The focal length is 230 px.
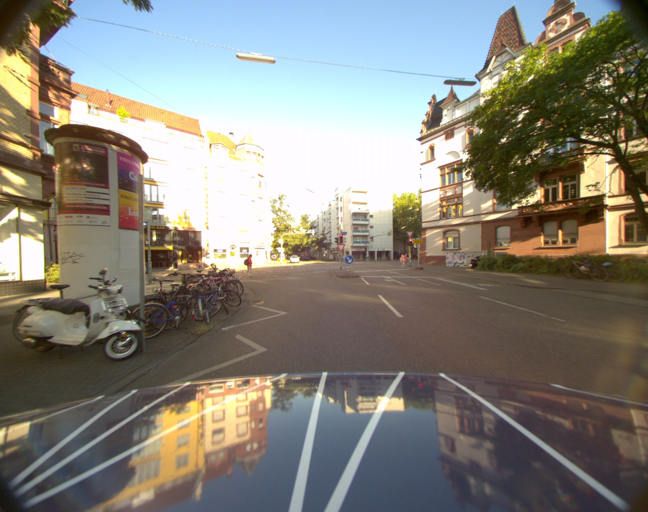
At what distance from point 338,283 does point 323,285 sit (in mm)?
933

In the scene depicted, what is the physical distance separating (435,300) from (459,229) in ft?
75.0

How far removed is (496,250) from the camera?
2381 centimetres

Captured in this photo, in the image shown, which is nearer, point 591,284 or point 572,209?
point 591,284

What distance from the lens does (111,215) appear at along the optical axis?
4.86m

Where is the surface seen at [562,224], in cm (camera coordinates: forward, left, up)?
(1996, -2078, 300)

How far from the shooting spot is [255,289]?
38.0ft

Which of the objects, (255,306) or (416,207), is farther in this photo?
(416,207)

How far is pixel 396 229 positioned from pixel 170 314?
7585 centimetres

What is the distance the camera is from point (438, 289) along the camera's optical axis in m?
10.6

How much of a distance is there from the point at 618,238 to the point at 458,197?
42.3 ft

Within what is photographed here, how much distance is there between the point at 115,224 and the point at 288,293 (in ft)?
20.8

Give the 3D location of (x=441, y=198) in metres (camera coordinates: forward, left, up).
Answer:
(28.50, -14.58, 7.53)

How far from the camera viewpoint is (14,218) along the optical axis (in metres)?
7.92

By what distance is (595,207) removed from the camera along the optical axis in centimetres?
1752

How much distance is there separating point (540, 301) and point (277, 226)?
64.6 metres

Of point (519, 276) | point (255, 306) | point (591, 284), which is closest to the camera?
point (255, 306)

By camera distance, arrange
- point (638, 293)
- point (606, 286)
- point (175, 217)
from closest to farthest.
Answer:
point (638, 293) → point (606, 286) → point (175, 217)

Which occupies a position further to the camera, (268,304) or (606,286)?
(606,286)

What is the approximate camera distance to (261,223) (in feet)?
119

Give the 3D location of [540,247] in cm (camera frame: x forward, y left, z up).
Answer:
(2100, -1984, 106)

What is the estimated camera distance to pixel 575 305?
7350 millimetres

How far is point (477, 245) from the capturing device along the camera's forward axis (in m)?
25.3
